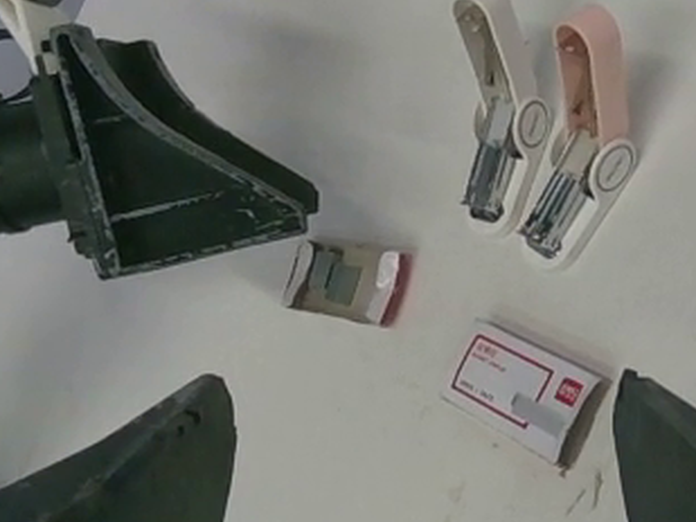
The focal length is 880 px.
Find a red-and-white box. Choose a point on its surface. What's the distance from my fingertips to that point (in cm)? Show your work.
Where the fingertips would meet: pixel (425, 391), depth ≈ 14.9 cm
Red-and-white box: pixel (512, 383), depth ≈ 36.4 cm
Ahead = object depth - fingertip depth = 36.4 - 14.9 = 21.5 cm
Right of the fingertips ≈ 3.4 cm
Down from the fingertips ≈ 2.2 cm
Straight-line distance = √(ahead² + right² + down²) = √(21.5² + 3.4² + 2.2²) = 21.9 cm
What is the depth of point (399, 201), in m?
0.450
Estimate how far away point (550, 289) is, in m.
0.381
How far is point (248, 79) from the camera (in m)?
0.561
